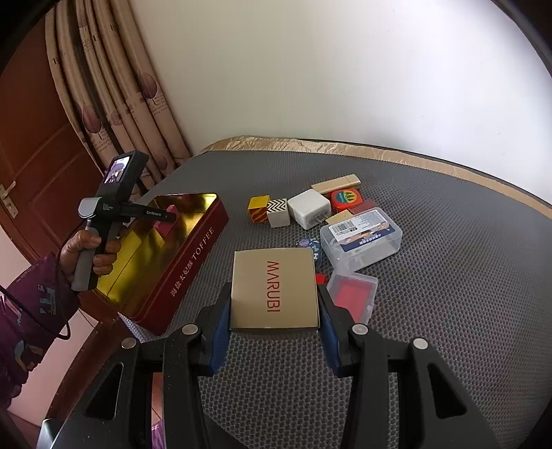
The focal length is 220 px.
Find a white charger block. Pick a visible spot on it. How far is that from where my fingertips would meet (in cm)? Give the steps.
Where the fingertips would meet: pixel (276, 294), depth ≈ 12.9 cm
White charger block: pixel (309, 208), depth ≈ 29.3 cm
Ahead = object depth − fingertip depth = 29.3 − 12.9 = 16.4 cm
Right of the fingertips ≈ 4.7 cm
Down from the fingertips ≈ -7.4 cm
Straight-line distance = √(ahead² + right² + down²) = √(16.4² + 4.7² + (-7.4)²) = 18.6 cm
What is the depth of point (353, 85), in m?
0.375
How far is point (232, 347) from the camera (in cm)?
20.8
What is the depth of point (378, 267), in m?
0.234
